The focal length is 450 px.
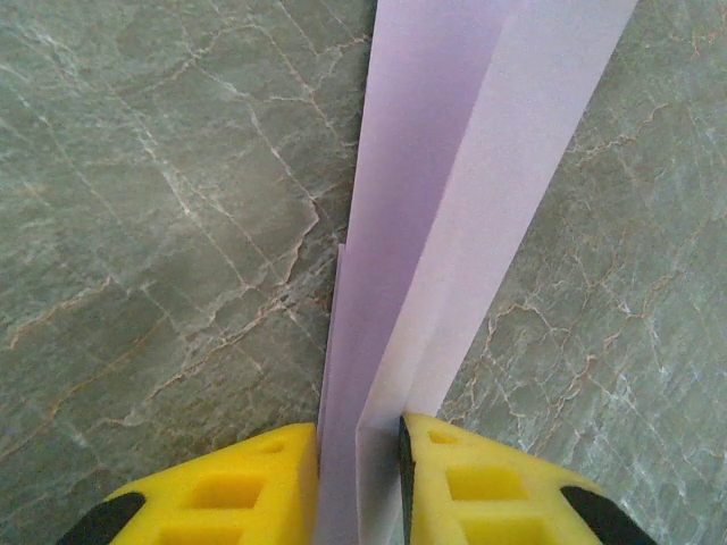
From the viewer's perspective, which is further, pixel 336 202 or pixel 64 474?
pixel 336 202

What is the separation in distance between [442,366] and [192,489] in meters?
0.06

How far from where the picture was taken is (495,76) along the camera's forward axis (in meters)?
0.12

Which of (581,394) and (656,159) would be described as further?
(656,159)

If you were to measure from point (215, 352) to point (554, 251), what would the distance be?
0.10m

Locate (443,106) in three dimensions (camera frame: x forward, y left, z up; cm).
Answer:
(11.0, -2.1, 4.2)

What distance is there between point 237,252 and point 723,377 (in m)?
0.20

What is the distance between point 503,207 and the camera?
0.12 meters

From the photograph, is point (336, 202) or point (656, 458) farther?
point (656, 458)

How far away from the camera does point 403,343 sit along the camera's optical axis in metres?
0.10

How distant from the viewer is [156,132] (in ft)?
0.27

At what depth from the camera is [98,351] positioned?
76mm

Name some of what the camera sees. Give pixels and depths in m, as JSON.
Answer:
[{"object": "folded layers", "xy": [454, 204], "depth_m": 0.111}]

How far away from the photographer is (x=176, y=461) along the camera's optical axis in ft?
0.27

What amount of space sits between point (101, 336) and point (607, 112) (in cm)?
16.2

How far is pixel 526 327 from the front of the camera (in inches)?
5.00

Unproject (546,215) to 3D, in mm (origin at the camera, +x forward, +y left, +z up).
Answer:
(133, -56, 17)

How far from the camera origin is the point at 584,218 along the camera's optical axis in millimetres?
142
